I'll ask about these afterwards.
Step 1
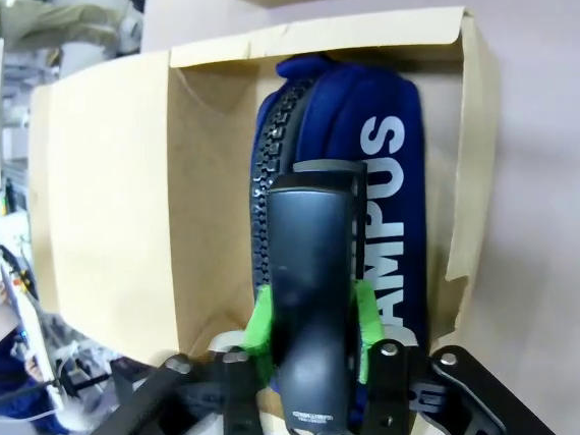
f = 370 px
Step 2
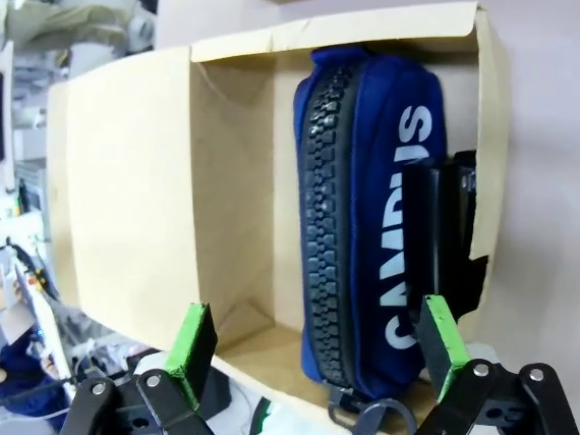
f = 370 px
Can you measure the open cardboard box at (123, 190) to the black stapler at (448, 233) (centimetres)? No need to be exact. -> 25
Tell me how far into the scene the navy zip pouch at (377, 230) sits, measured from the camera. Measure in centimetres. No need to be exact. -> 18
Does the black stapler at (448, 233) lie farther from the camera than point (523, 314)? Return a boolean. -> false
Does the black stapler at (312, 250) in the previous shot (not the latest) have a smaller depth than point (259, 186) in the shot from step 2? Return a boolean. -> true
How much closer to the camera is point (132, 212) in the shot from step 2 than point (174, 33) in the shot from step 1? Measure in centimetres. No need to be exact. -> 6
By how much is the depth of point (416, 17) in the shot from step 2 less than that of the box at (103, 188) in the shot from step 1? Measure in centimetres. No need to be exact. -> 13
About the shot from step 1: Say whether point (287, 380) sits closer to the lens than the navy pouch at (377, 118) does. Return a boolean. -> true
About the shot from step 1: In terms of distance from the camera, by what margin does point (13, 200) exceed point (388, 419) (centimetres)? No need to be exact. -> 144
